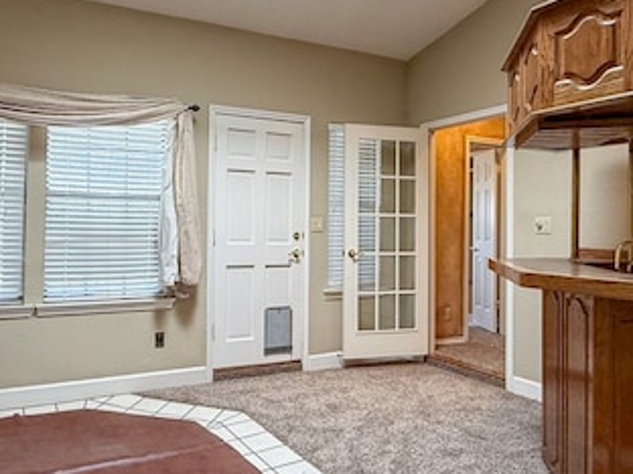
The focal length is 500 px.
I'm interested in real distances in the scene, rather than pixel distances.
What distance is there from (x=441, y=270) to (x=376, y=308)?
109cm

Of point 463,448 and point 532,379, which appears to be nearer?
point 463,448

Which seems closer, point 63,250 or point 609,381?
point 609,381

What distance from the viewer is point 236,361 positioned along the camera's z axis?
155 inches

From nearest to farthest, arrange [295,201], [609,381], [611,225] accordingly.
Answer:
1. [609,381]
2. [611,225]
3. [295,201]

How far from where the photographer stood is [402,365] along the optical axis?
4562 millimetres

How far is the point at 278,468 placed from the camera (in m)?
2.48

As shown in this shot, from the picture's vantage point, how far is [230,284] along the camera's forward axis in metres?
3.89

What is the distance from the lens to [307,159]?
424 centimetres

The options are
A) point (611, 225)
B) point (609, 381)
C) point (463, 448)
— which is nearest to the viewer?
point (609, 381)

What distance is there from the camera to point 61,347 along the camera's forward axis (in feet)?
10.5

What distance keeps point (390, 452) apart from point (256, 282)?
1.72m

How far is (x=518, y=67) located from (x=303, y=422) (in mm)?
2258

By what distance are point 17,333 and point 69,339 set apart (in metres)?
0.34

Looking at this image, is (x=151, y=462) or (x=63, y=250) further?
(x=63, y=250)

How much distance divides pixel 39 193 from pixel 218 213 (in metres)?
1.29

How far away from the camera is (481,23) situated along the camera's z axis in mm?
4081

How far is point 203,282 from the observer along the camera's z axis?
3.76m

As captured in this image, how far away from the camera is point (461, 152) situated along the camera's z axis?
17.9 ft

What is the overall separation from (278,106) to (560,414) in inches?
111

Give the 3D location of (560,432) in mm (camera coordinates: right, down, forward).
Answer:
(1034, 856, 2464)

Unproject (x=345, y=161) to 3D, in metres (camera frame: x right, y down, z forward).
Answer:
(0.19, -0.66, 4.36)

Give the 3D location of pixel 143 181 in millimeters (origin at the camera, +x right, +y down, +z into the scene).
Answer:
(-1304, -414, 3515)
